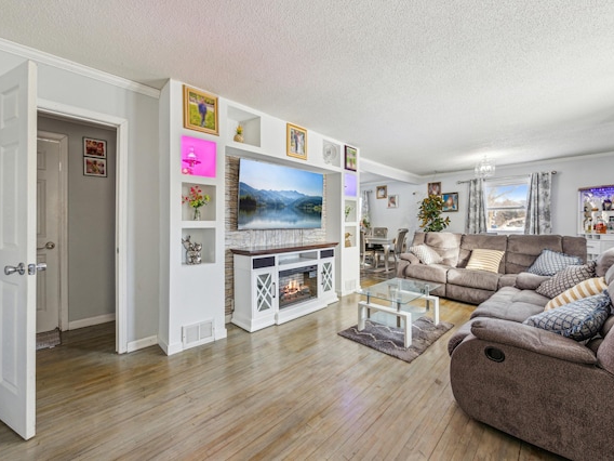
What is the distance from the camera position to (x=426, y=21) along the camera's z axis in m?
1.76

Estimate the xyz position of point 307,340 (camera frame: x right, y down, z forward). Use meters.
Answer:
(0.00, 1.09, 2.79)

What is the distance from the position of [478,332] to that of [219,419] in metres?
1.58

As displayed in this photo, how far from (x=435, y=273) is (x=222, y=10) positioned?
416cm

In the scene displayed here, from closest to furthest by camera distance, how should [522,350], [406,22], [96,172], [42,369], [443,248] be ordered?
[522,350], [406,22], [42,369], [96,172], [443,248]

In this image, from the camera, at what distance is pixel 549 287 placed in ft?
9.75

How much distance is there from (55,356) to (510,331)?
340 cm

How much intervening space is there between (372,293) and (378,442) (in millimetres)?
1576

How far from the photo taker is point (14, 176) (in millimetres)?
1519

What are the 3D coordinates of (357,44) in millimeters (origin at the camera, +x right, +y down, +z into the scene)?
(347, -1296, 1981)

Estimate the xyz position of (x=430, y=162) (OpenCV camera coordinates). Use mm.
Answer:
(2565, -1406, 5959)

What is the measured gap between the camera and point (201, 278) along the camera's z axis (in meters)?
2.67

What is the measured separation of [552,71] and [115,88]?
3.68m

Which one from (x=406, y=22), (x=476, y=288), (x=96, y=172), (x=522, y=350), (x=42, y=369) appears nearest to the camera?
(x=522, y=350)

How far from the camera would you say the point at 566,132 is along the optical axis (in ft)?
13.2

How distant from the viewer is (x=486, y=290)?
393 centimetres

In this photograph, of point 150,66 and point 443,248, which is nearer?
point 150,66

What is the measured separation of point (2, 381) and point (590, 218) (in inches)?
311

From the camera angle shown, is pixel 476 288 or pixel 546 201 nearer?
pixel 476 288

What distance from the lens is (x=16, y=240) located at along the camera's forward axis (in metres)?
1.49

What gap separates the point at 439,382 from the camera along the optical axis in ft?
6.89

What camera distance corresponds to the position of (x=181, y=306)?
2525mm
